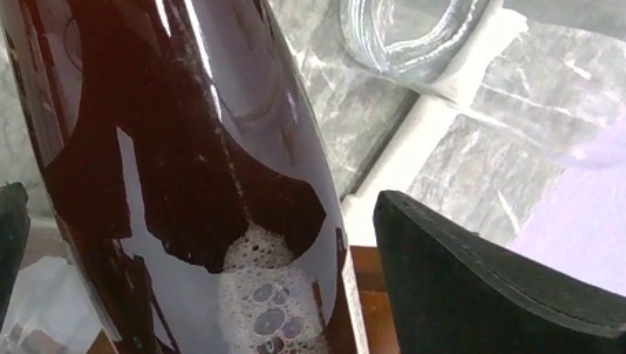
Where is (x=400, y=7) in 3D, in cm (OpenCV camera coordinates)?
(4.9, -9.8, 34.8)

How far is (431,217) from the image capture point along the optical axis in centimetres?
12.5

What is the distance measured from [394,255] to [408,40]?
249 mm

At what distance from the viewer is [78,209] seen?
0.416ft

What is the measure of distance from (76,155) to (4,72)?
0.17 metres

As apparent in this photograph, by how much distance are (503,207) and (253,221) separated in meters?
0.42

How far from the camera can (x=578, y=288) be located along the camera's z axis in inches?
3.67

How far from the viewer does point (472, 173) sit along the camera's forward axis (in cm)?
47.8

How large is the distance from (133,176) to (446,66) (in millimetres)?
283

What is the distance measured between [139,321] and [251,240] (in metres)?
0.04

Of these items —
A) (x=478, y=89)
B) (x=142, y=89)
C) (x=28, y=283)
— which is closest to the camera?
(x=142, y=89)

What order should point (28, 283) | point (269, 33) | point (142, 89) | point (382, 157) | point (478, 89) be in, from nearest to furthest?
1. point (142, 89)
2. point (269, 33)
3. point (28, 283)
4. point (478, 89)
5. point (382, 157)

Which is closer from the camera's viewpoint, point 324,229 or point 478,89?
point 324,229

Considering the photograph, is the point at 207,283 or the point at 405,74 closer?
the point at 207,283

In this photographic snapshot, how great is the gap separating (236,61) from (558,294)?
7.6 centimetres

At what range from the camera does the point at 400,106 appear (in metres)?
0.40

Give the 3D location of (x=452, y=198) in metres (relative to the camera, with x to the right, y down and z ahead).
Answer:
(0.104, 0.015, 0.480)

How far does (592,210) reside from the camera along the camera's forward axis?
0.53m

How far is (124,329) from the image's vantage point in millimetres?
146

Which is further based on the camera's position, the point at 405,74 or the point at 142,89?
the point at 405,74

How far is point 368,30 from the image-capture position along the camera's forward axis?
0.34 meters

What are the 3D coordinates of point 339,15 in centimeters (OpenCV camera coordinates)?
(1.4, -9.2, 33.8)

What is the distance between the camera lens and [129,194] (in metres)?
0.13
